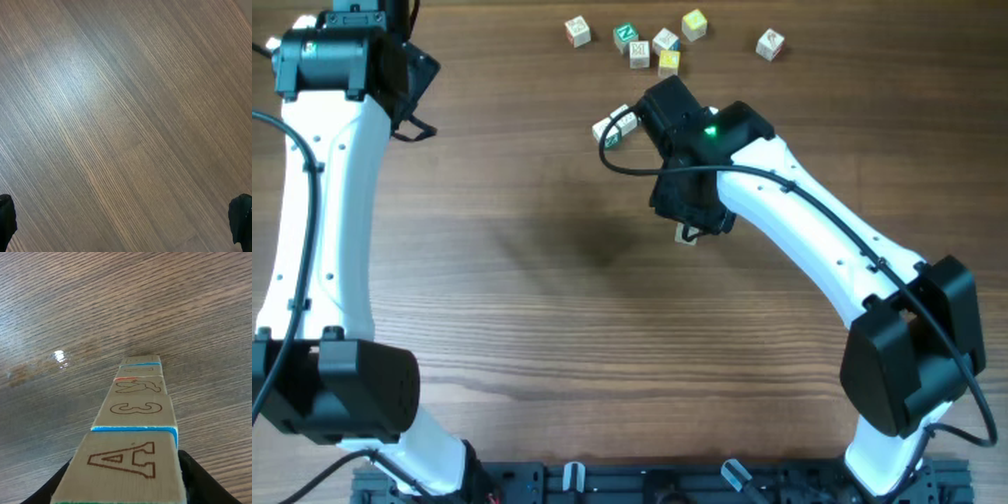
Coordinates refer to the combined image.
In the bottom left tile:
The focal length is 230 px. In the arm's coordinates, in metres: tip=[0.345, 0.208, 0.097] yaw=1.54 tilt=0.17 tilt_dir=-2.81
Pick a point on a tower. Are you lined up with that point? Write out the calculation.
Tower: pixel (135, 409)
Going straight down, the gripper lands at: (140, 384)
Gap right in the picture: about 0.001 m
Gap up in the picture: about 0.024 m, after correcting for the viewing angle (in raw pixels, the point is below the landing spot)
Picture right, in the arm's axes = (cos(yaw), sin(yaw)) = (cos(1.54), sin(1.54)) = (0.031, 1.000)
Picture up, in the arm's axes = (-sin(yaw), cos(yaw)) = (-1.000, 0.031)
Move = gap right * picture right + gap up * picture up = 0.001 * (0.031, 1.000) + 0.024 * (-1.000, 0.031) = (-0.024, 0.002) m
New position = tip + move = (0.345, 0.208) + (-0.024, 0.002) = (0.321, 0.210) m
Distance to move = sqrt((-0.024)^2 + 0.002^2) = 0.024 m
Lined up (within 0.02 m)? 0.024 >= 0.02, so no
